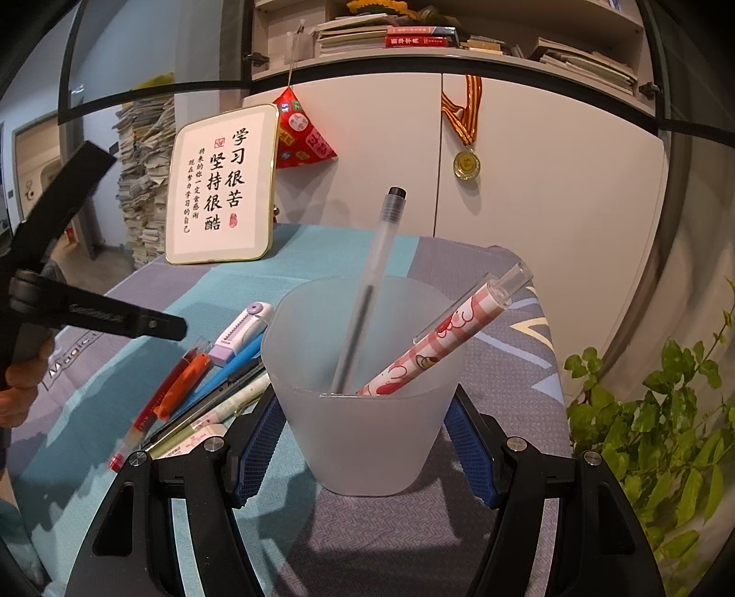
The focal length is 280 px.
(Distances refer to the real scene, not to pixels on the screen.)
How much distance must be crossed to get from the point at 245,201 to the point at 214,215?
0.05 meters

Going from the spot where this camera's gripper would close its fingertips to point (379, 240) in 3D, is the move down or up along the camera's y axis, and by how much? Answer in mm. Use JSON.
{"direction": "up", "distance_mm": 68}

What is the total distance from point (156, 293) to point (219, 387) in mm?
227

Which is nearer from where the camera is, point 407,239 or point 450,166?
point 407,239

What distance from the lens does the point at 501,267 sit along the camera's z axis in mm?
349

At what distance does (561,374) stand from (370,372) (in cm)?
74.4

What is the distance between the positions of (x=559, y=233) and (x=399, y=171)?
0.37m

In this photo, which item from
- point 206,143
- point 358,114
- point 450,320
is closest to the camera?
point 450,320

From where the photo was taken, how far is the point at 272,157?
1.088 ft

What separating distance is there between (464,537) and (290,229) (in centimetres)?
47.1

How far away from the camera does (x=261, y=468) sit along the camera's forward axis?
0.267 ft

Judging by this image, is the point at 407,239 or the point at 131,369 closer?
the point at 131,369

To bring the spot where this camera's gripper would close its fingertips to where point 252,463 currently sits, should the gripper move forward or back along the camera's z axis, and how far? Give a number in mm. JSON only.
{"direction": "back", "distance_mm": 54}

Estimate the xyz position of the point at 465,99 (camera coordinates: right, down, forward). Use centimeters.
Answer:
(19.3, -41.5, 40.9)

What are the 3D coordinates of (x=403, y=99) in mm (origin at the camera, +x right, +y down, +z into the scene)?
(77, -435, 451)

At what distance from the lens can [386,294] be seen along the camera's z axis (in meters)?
0.13

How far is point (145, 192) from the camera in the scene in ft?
3.06

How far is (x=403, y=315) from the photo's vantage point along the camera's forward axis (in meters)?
0.13

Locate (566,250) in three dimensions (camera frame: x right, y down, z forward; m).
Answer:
(0.433, -0.138, 0.488)

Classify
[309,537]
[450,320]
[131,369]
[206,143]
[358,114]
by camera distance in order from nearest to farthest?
[450,320]
[309,537]
[131,369]
[206,143]
[358,114]

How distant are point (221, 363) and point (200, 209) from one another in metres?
0.28

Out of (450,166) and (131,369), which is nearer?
(131,369)

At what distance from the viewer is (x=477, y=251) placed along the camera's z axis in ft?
1.28

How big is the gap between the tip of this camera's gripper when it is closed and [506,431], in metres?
0.10

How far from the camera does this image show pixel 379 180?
57.3 cm

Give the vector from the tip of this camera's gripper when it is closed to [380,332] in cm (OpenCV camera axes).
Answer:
(0.6, -2.8, 0.4)

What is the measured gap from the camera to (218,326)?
0.25 meters
